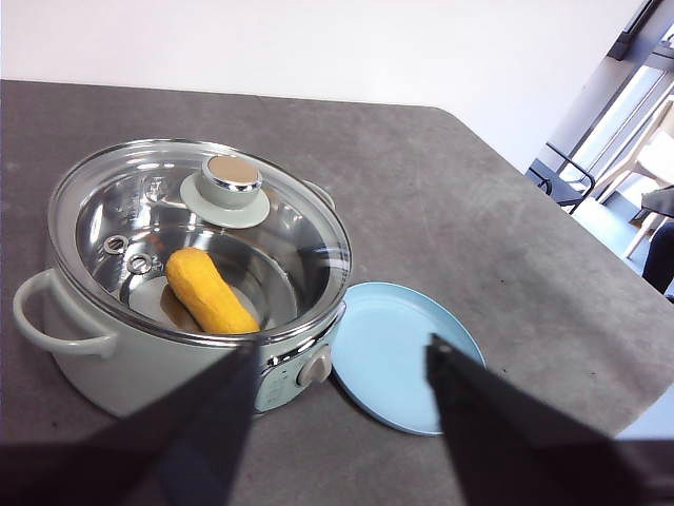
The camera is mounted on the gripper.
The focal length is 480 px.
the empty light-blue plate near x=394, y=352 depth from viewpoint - 543 mm
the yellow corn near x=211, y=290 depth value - 408 mm
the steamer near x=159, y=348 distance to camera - 311 mm
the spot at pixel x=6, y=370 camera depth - 387 mm
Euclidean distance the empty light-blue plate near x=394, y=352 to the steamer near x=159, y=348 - 296 mm
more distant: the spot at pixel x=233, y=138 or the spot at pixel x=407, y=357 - the spot at pixel x=233, y=138
